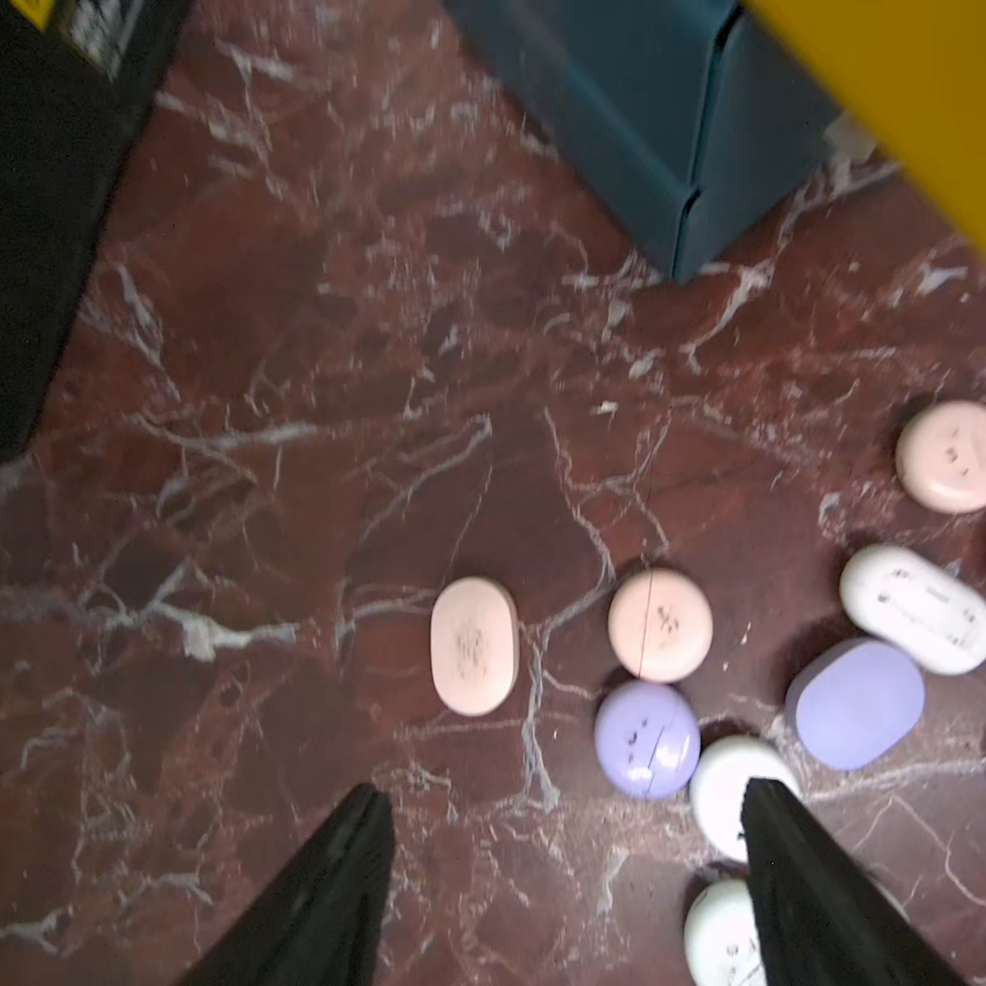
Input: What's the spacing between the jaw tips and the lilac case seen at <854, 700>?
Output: 20.0 centimetres.
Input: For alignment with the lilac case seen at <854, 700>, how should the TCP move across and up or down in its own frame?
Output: Right 12.8 centimetres, then down 10.0 centimetres.
